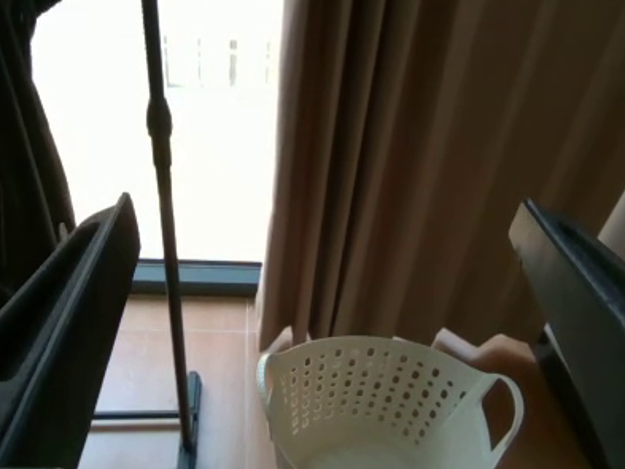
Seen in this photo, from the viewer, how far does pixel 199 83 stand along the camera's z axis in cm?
124.7

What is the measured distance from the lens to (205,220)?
151.1 cm

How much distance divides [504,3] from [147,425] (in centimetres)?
115.3

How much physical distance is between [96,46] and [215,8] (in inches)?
13.68

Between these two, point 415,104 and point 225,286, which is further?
point 225,286

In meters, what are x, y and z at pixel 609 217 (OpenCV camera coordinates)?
(0.679, -0.039, 1.188)

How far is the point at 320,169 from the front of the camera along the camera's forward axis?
1067mm

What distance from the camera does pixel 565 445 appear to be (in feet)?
4.135

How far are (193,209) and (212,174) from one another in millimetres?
139

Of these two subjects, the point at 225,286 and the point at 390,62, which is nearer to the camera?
the point at 390,62

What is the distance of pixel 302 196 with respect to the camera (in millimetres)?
1132

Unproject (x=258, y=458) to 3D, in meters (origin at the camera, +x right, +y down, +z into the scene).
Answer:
(-0.123, 0.516, 1.158)

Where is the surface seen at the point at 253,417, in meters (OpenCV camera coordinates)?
(-0.143, 0.450, 1.241)

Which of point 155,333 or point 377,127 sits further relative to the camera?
point 155,333

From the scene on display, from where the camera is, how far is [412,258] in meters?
1.201

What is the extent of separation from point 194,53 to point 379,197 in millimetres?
556

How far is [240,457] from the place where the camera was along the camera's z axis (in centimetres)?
115.5

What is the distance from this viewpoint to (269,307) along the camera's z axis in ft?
4.283

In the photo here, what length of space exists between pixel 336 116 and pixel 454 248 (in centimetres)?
44.2

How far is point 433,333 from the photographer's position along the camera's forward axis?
137.4 centimetres

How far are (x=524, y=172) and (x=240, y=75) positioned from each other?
68.9 centimetres
